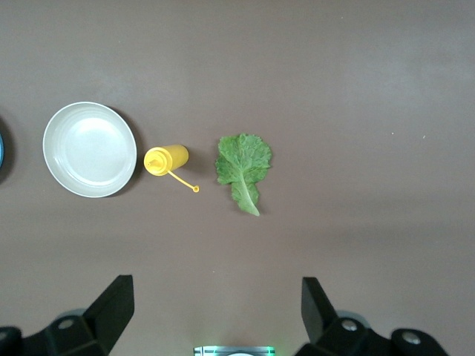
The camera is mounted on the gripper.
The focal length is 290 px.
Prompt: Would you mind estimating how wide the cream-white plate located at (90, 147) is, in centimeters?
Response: ~20 centimeters

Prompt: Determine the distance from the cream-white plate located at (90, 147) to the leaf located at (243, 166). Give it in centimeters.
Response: ~33 centimeters

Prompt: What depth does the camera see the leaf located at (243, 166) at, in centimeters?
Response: ~59 centimeters

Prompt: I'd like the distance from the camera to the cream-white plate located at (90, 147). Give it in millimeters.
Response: ~612 millimeters

